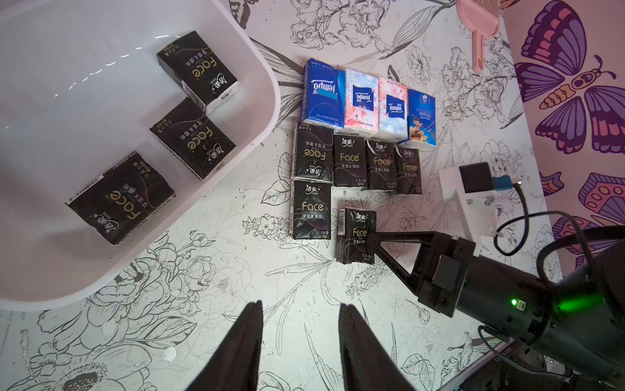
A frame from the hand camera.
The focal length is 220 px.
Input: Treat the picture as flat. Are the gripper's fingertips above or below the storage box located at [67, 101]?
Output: Below.
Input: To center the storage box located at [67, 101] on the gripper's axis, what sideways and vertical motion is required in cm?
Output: Left: 21.2 cm and up: 6.7 cm.
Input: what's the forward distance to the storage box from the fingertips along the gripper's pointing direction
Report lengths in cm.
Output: 14.8 cm.
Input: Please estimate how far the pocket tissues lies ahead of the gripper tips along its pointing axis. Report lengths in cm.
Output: 19.7 cm.
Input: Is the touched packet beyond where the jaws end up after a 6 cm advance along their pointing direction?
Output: Yes.
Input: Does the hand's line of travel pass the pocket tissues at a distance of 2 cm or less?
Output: No.
